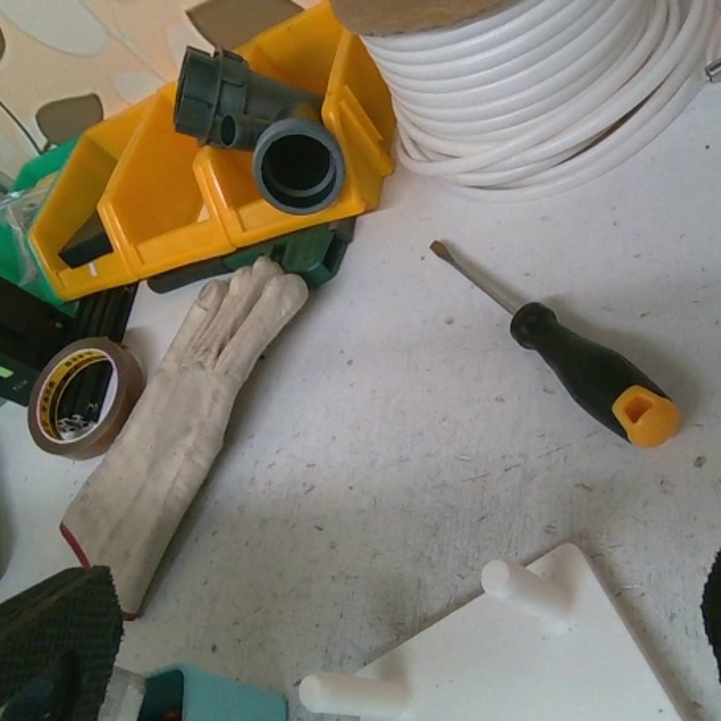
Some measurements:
Can you tell me the distance from the gripper's fingers to the white peg plate located at (525, 690)? 18.9 cm
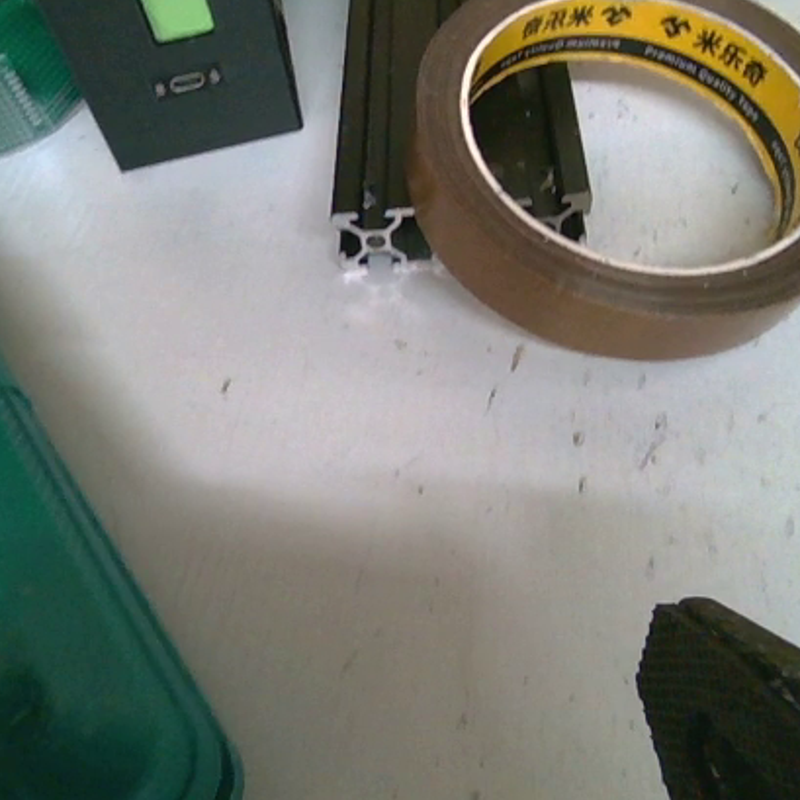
Can you tell me the distance from the gripper's fingers to the black box located at (149, 14)? 16.5 cm
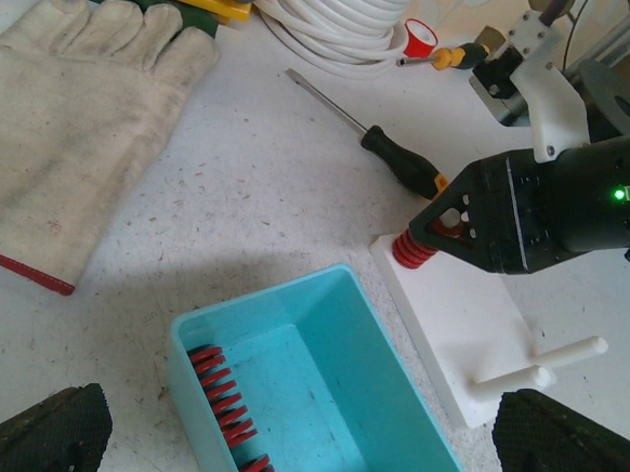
Can you tell me the distance from the gripper's fingers to the work glove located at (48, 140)? 25.8 cm
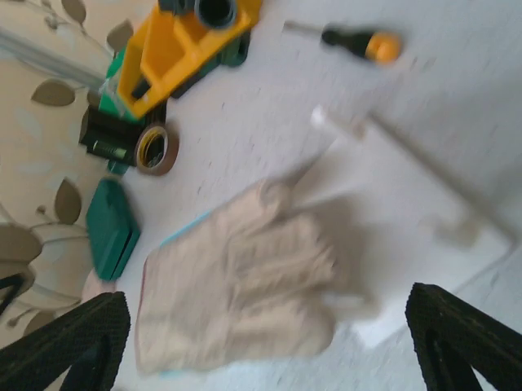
Can you tell me the distance from the gripper's fingers to the glove located at (245, 276)? 16.1 cm
